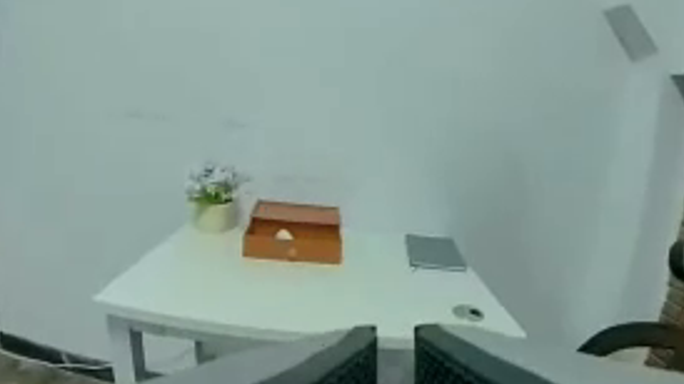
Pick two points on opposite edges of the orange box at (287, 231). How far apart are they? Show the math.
True size ≈ 25.6 cm
Edges: (249, 228), (341, 237)
Size in the image = √((341 − 249)² + (237 − 228)²) = 92 px
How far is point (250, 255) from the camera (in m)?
0.870
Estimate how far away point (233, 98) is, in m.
1.145
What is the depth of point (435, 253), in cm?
105.4
